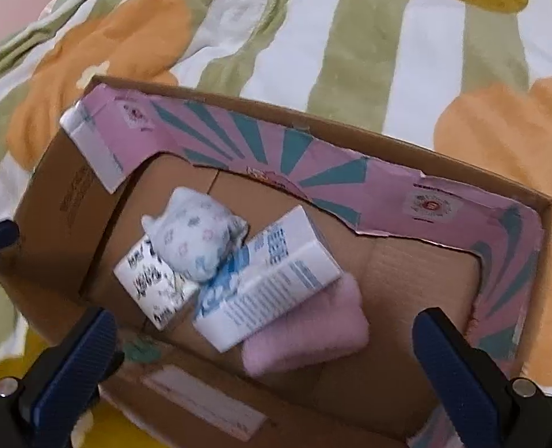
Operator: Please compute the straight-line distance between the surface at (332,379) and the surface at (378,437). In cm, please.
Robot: 5.1 centimeters
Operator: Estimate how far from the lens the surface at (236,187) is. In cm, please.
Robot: 27.3 centimeters
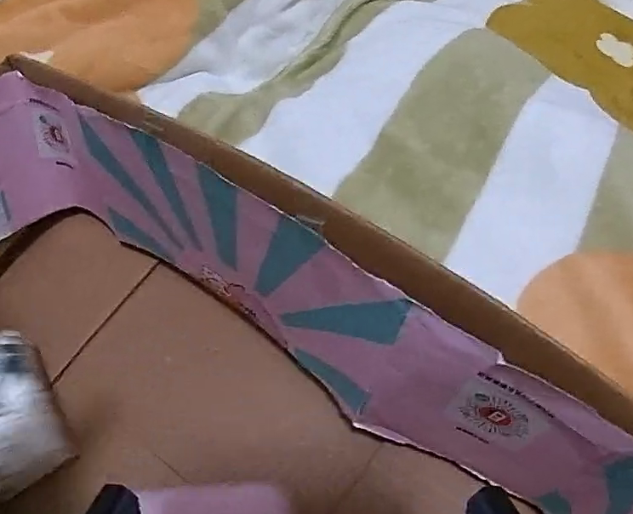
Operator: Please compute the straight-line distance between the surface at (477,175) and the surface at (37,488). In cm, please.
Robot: 29.0 centimeters
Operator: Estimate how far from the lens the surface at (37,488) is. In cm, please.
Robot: 18.4 centimeters
